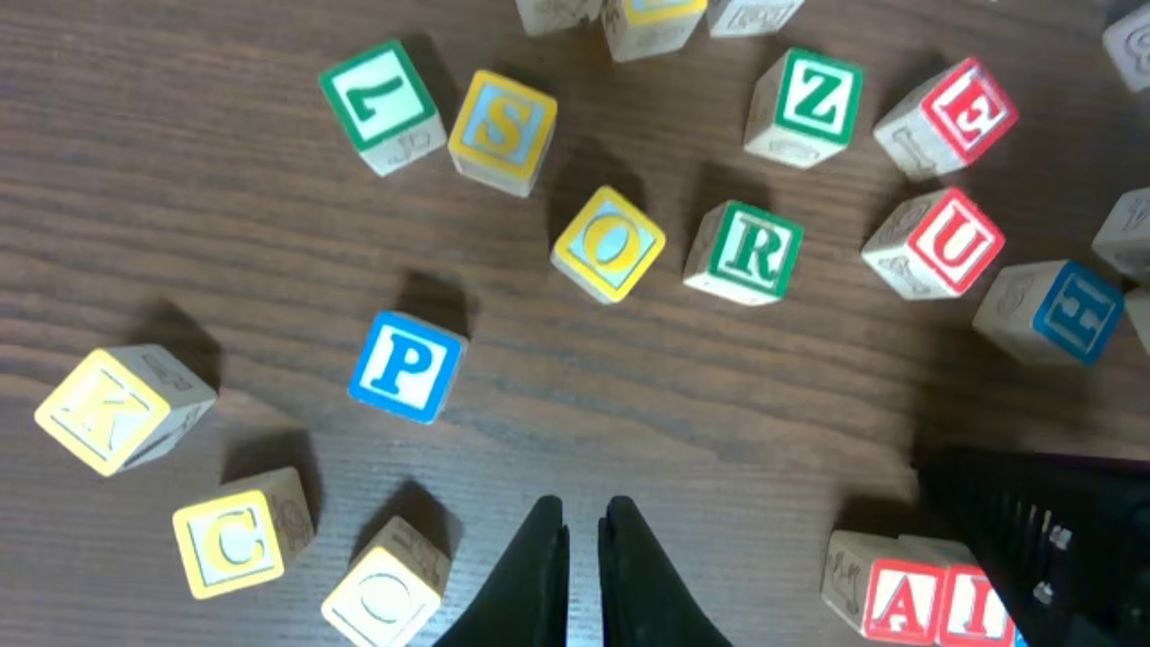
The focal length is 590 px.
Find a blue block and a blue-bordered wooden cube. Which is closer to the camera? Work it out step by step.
Blue block: pixel (1080, 311), depth ≈ 21.9 cm
Blue-bordered wooden cube: pixel (414, 353), depth ≈ 19.4 cm
Comparison: 19.4 < 21.9
Answer: blue-bordered wooden cube
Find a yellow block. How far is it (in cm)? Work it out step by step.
Pixel: (608, 245)
Edge pixels: (575, 219), (642, 274)
Size in the image = sqrt((642 - 575)^2 + (274 - 219)^2) = 87 px
Real size ≈ 3.0 cm
Distance from the camera = focal length * real size / size in the image = 590 * 3.0 / 87 = 20.3 cm
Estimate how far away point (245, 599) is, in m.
0.217
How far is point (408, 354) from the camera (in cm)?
19.4
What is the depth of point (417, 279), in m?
0.224
